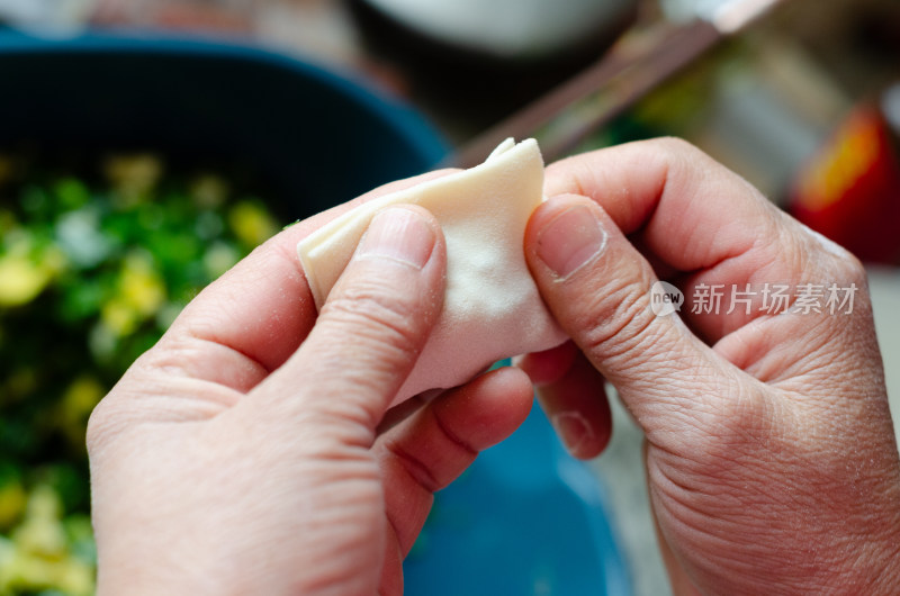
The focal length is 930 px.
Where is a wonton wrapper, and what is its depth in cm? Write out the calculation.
Position in the image: (473, 265)
Endpoints: (446, 387), (504, 142)
Size in the image = √((504 − 446)² + (387 − 142)²) = 252 px
Real size ≈ 5.3 cm
Distance = focal length × real size ÷ size in the image = 930 × 5.3 ÷ 252 = 19.6 cm
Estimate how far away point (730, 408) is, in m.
0.195
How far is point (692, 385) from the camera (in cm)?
19.7
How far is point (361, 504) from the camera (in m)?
0.164
